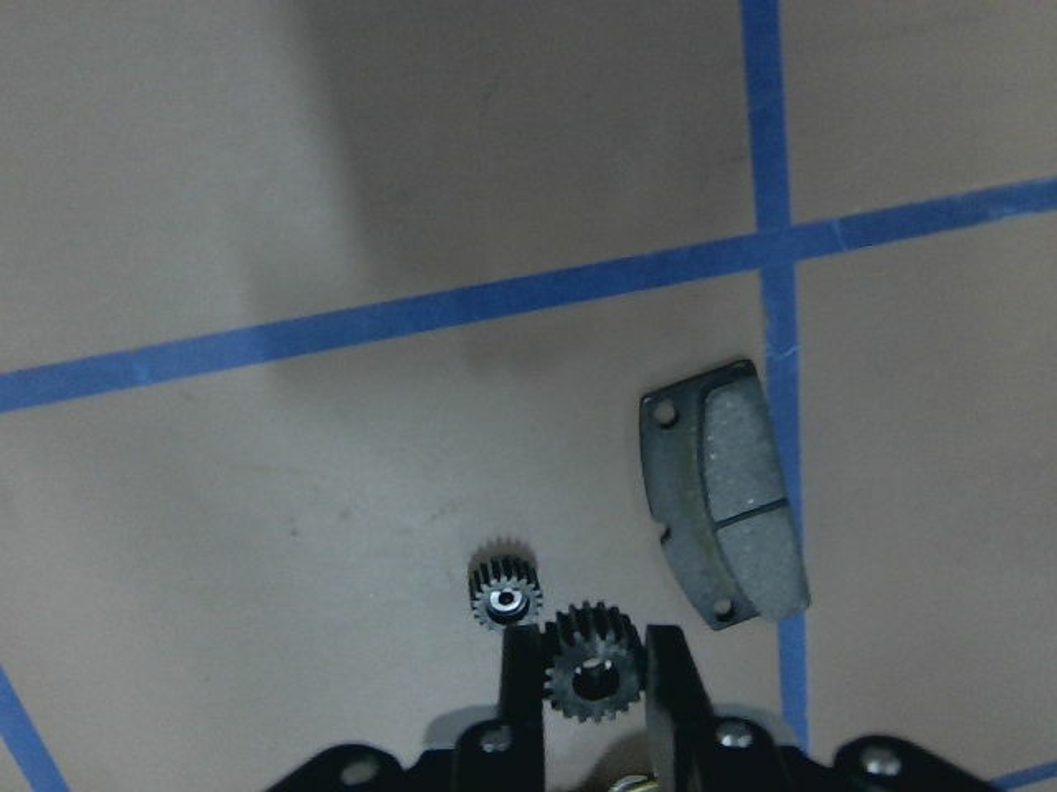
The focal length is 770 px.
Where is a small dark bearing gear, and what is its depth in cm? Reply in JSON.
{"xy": [597, 675], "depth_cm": 14.3}
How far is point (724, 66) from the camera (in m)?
0.192
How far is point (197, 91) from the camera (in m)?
0.173
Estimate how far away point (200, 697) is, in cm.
23.1
